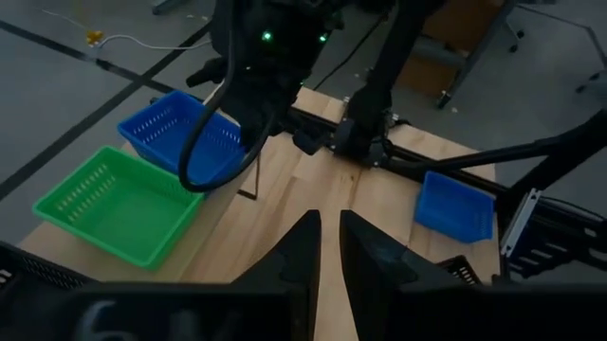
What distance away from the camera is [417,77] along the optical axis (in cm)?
226.5

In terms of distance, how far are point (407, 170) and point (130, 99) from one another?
171.5 centimetres

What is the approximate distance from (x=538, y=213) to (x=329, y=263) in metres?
0.527

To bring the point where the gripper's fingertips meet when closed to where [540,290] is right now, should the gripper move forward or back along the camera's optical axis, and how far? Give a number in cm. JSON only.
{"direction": "back", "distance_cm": 7.5}

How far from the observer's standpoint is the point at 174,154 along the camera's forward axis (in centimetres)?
46.5

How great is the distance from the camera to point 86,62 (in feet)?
6.314

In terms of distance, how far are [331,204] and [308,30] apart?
0.414 m

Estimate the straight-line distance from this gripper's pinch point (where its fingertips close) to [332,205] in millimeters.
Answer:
551

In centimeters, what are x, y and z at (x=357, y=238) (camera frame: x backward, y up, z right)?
(-8.2, -1.7, 1.4)

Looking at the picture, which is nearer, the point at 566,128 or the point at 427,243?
the point at 427,243

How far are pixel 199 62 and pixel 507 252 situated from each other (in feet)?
6.829

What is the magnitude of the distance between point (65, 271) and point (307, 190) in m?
0.439

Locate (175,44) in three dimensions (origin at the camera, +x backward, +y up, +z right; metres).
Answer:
(-2.191, 0.932, -0.933)

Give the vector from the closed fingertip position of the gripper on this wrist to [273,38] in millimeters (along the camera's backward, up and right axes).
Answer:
(-162, 139, -39)

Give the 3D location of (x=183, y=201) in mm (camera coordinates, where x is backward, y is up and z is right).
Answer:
(-423, -38, -169)

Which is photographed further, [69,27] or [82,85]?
[69,27]

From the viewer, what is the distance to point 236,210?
61.0cm

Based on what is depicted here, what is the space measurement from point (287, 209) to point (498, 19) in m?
2.030

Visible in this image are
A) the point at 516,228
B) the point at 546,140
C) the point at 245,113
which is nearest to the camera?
the point at 245,113

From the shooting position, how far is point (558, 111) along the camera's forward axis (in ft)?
8.391

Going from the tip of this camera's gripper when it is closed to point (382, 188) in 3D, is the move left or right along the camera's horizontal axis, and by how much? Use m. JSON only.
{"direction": "right", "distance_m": 0.166}

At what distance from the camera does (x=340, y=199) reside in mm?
667

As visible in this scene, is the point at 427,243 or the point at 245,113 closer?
the point at 245,113

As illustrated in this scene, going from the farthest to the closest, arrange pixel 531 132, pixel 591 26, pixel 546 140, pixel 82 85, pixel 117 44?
pixel 591 26
pixel 531 132
pixel 117 44
pixel 82 85
pixel 546 140

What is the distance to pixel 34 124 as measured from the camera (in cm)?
157.8

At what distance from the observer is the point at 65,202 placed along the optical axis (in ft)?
1.183

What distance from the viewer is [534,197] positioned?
2.092 feet
